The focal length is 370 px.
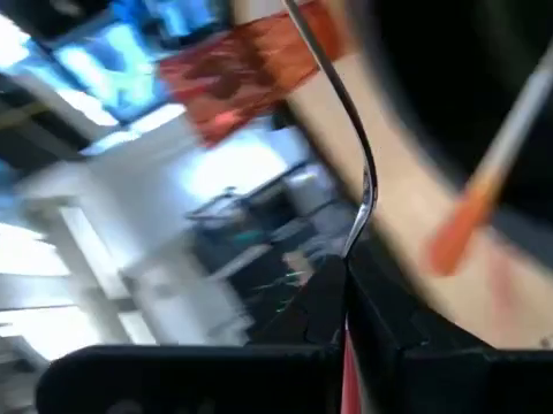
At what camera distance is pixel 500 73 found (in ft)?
0.613

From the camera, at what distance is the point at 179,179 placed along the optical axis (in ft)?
14.779

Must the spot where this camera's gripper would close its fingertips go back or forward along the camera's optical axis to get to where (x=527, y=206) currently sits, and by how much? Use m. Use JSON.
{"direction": "forward", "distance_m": 0.050}

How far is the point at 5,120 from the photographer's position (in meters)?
4.137

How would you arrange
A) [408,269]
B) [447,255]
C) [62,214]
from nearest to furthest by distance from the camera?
[447,255]
[408,269]
[62,214]

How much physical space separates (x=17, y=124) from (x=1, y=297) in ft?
6.686

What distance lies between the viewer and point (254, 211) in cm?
408.5

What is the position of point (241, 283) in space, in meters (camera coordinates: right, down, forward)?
(-0.346, 0.774, 3.800)

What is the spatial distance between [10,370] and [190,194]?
2221mm

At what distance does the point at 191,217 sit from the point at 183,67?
4027 millimetres

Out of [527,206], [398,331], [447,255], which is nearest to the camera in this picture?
[398,331]

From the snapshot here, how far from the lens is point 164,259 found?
160.81 inches

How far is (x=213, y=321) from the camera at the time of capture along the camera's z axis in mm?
3743

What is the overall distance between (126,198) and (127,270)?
89.7 centimetres

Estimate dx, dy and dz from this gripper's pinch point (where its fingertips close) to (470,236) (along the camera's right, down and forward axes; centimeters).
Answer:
(7.7, -0.5, 7.1)

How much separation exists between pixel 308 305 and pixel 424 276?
1.519ft

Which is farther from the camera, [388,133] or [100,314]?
[100,314]

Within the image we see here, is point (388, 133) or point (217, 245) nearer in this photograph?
point (388, 133)

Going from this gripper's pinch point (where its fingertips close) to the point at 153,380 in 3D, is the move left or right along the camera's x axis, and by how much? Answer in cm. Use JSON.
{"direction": "left", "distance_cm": 3.2}

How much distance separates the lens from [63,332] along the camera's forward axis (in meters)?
3.460

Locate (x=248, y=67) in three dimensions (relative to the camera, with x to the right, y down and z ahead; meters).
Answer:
(-0.024, -0.123, 0.331)

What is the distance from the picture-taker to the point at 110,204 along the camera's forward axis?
455.6cm

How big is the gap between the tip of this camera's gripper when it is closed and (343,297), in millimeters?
30

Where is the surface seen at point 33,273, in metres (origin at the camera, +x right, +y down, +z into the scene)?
(-2.233, 0.615, 3.629)

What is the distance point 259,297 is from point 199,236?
0.974 meters

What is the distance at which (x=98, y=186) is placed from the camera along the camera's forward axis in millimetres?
4661
